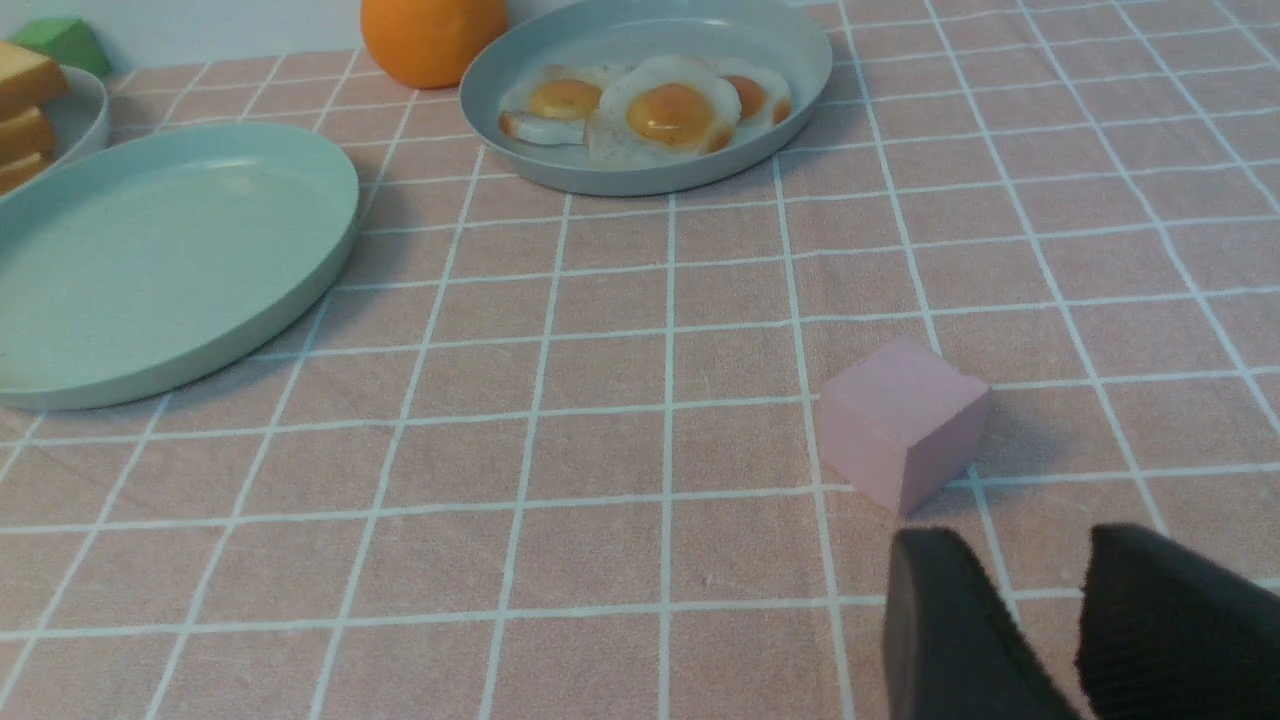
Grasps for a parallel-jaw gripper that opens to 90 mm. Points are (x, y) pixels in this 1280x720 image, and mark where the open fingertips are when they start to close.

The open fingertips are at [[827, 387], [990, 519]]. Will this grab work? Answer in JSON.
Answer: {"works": true}

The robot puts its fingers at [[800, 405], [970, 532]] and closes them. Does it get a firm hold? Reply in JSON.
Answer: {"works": true}

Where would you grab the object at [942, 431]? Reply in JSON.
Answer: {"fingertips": [[767, 458], [1035, 459]]}

